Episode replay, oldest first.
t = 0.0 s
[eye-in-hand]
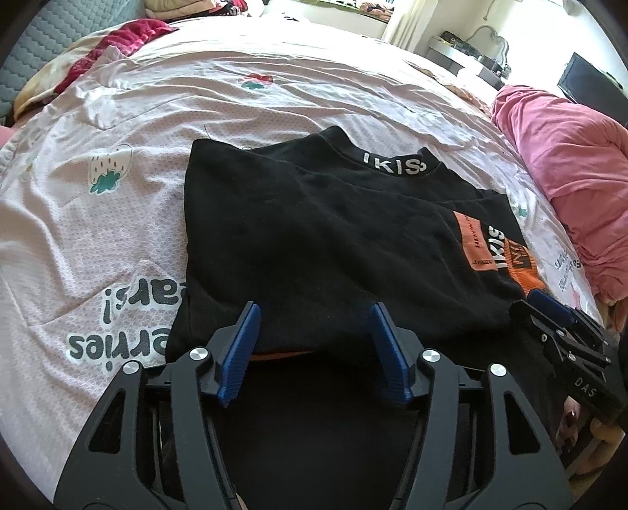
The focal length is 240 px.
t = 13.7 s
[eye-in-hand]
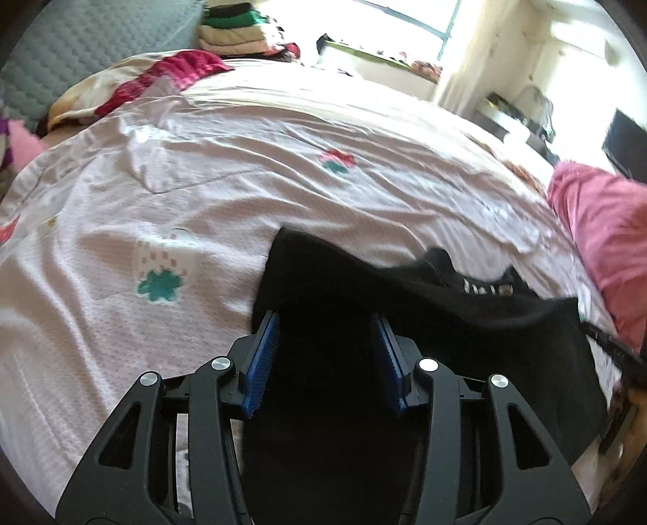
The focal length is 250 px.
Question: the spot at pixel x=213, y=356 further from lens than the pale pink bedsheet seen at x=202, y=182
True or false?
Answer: False

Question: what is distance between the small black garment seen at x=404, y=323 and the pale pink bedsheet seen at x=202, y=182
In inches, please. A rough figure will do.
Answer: Around 9 inches

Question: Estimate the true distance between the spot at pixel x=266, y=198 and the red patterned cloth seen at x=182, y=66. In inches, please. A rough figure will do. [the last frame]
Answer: Around 27 inches

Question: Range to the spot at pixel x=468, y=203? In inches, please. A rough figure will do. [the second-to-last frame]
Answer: Around 10 inches

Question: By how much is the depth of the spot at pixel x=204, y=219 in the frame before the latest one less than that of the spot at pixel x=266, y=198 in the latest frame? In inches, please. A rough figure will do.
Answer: 4 inches

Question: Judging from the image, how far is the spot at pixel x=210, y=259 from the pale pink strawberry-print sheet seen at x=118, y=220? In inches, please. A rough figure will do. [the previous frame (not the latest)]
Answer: Around 4 inches

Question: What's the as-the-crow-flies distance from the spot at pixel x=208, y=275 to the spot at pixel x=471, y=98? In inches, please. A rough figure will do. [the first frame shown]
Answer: Around 45 inches

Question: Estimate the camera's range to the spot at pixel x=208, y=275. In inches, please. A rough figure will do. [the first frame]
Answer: Around 5 inches

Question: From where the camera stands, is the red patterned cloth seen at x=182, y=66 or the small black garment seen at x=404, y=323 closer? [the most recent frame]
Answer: The small black garment

